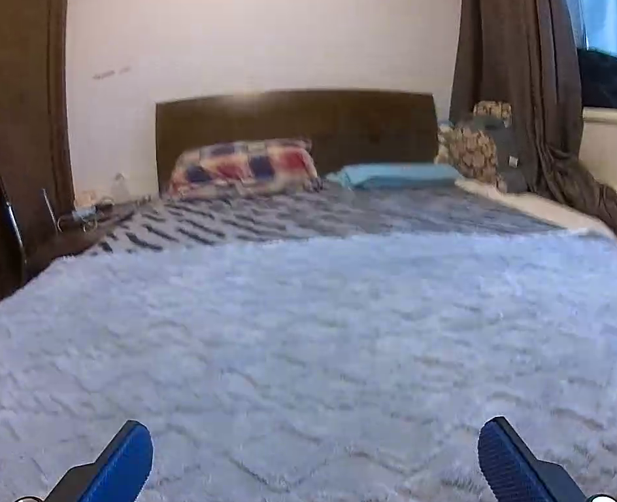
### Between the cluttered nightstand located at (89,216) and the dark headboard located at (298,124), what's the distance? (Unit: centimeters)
It comes to 111.8 centimeters.

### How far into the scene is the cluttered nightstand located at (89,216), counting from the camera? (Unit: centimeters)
Depth: 173.1 centimeters.

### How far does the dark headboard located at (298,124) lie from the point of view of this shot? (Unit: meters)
It's 1.988 meters away.

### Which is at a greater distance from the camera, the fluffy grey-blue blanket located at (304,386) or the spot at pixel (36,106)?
It would be the spot at pixel (36,106).

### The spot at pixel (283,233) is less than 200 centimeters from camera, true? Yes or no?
yes

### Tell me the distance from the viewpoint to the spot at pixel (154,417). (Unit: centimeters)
It's about 32.6 centimeters away.

